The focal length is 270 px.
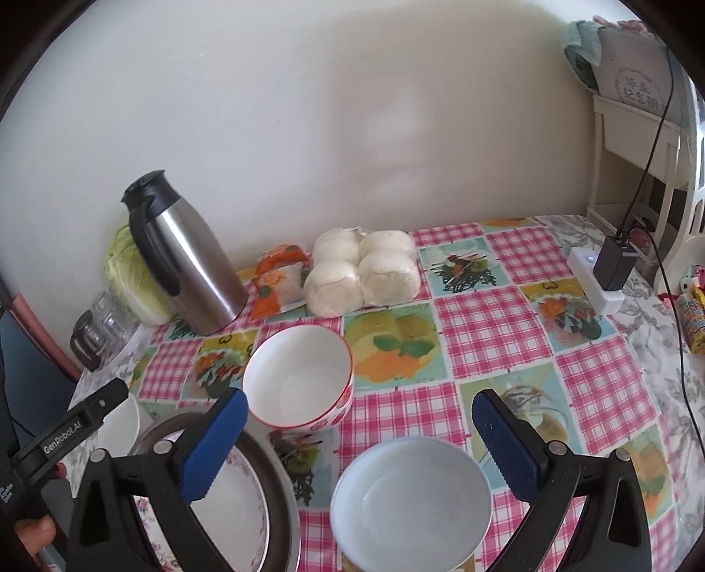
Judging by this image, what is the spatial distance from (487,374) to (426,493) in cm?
14.1

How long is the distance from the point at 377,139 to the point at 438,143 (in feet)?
0.351

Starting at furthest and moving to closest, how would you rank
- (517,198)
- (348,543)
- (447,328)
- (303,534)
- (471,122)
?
(517,198), (471,122), (447,328), (303,534), (348,543)

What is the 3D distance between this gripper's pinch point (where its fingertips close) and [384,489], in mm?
122

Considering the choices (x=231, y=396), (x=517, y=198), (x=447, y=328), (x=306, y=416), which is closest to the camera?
(x=231, y=396)

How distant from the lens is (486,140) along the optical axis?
38.1cm

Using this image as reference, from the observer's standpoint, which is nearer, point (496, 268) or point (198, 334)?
point (496, 268)

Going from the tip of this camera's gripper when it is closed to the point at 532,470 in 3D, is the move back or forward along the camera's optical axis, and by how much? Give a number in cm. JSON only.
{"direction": "back", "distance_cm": 7.2}

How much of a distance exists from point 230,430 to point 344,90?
46.8 centimetres

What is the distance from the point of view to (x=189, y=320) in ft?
1.291

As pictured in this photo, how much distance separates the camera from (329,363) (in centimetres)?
28.9

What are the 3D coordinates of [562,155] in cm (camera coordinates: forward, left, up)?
(37.2, -42.5, 32.3)

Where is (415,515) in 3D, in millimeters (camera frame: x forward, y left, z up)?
(165, -46, -161)

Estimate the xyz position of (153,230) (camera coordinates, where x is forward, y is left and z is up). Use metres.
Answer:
(0.281, 0.278, 0.108)

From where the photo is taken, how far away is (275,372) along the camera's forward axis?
11.23 inches

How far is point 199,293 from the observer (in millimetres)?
365

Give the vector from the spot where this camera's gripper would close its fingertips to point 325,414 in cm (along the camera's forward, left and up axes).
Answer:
(7.8, 2.7, -4.8)

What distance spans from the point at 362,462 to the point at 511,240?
0.406 metres

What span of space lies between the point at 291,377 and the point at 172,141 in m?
0.486

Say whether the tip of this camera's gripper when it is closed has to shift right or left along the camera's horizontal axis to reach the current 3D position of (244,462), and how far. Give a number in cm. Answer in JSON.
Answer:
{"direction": "left", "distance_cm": 10.0}

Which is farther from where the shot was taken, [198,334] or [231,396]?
[198,334]

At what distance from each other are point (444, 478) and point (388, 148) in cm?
47.0

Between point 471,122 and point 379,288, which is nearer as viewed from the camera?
point 379,288

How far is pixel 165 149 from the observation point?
35.5 cm

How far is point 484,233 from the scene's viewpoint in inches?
16.48

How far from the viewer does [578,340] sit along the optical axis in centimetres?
24.6

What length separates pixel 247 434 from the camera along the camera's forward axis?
0.690 ft
